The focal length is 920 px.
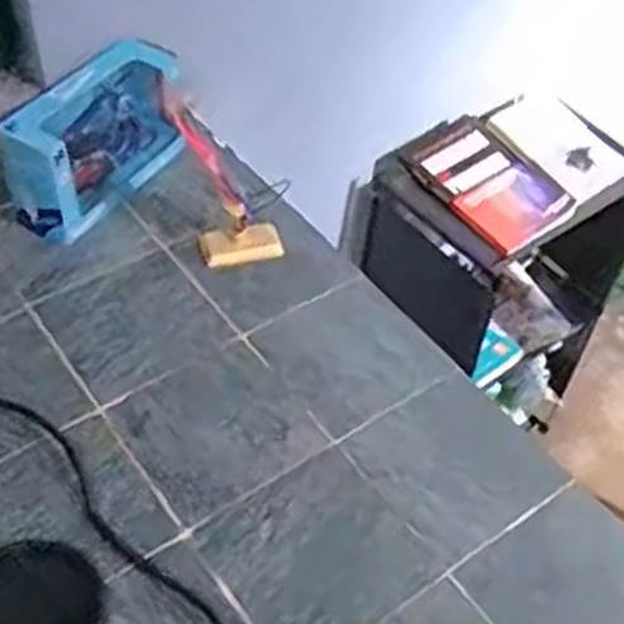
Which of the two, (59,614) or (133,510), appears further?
(133,510)

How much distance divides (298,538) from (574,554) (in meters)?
0.228

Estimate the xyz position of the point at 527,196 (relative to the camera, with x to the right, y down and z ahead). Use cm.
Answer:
(33.7, -18.0, 142.2)

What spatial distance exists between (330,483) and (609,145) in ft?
3.340

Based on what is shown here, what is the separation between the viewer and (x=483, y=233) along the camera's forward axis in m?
1.385

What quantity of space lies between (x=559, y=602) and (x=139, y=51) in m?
0.707

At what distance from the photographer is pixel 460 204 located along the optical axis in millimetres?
1413

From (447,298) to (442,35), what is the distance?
736mm

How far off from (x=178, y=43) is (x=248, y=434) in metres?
0.952

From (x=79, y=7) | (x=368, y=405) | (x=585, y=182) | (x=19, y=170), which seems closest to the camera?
(x=368, y=405)

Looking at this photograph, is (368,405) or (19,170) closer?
(368,405)

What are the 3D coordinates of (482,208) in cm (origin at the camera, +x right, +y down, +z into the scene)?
(26.2, -16.0, 140.7)

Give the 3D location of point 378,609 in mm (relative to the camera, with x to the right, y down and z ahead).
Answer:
(52, 229, 718)

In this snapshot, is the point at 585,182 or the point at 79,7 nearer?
the point at 79,7

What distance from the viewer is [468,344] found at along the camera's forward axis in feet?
4.624

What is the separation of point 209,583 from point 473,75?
1533 mm

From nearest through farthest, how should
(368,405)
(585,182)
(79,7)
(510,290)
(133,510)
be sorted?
(133,510), (368,405), (79,7), (585,182), (510,290)

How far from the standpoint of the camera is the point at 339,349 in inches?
35.58

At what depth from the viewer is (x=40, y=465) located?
2.614 ft

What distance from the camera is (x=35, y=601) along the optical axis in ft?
2.329

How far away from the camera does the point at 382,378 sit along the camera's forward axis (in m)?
0.880

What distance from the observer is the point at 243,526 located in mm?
761

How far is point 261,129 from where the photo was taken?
173.3 cm
